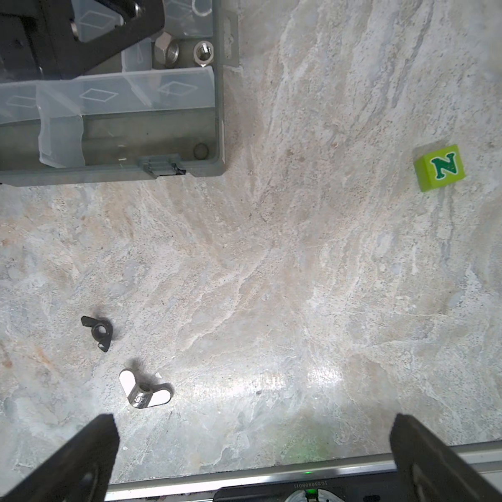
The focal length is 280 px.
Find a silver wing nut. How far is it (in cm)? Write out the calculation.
Location: (145, 392)
Edge pixels: (121, 384), (168, 401)
Span in pixels = sqrt((168 - 121)^2 + (401 - 384)^2) = 50 px
Physical span ≈ 5.0 cm
Depth = focal length * physical span / span in pixels = 280 * 5.0 / 50 = 28.0 cm
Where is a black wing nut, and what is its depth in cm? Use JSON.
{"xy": [99, 333], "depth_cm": 29.6}
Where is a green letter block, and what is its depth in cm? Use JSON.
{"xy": [440, 168], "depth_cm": 24.6}
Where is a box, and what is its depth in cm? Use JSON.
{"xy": [216, 86], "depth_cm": 23.0}
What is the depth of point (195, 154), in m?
0.281
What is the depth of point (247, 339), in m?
0.284
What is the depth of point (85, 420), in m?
0.302
